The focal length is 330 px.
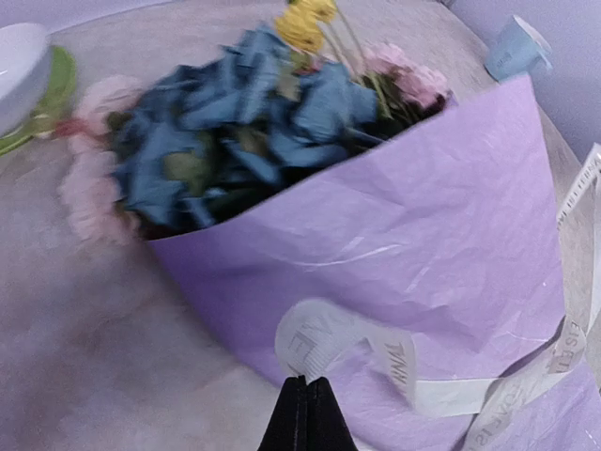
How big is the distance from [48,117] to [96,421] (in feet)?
0.690

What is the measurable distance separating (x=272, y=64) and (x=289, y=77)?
11 mm

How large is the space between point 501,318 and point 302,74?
191mm

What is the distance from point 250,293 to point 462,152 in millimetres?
127

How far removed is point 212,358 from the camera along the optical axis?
19.5 cm

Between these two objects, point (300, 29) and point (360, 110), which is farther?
point (300, 29)

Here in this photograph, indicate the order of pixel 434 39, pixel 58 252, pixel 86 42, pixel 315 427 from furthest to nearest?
pixel 434 39, pixel 86 42, pixel 58 252, pixel 315 427

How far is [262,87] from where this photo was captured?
0.144 metres

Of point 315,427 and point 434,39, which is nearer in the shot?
point 315,427

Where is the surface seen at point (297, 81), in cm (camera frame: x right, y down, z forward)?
(-0.2, -6.9, 14.9)

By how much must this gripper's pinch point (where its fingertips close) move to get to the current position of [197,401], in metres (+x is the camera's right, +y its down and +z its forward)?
(-0.066, 0.058, 0.086)

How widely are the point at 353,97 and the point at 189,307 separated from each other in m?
0.170

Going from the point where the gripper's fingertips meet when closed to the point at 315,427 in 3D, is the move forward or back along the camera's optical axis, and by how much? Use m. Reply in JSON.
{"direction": "back", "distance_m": 0.027}

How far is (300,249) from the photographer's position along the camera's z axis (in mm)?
143

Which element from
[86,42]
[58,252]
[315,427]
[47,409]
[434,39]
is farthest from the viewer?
[434,39]

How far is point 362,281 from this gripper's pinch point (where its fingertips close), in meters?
0.068

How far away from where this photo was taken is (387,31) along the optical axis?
42.4 cm

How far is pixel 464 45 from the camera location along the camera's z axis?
0.492 meters

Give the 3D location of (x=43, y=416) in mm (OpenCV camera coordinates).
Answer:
(-167, 123, 143)

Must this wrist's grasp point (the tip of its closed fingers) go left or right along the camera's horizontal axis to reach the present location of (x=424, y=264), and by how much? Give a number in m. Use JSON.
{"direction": "right", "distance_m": 0.061}

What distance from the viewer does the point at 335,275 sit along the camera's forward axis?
14.9 centimetres

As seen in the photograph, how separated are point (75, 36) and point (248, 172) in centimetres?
32.1

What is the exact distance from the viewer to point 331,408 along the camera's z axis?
0.074 meters

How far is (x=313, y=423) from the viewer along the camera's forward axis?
0.225ft

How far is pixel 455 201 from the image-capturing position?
157 millimetres

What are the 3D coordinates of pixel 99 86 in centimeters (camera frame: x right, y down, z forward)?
(-14.2, -9.8, 18.9)

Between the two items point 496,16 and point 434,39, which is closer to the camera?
point 434,39
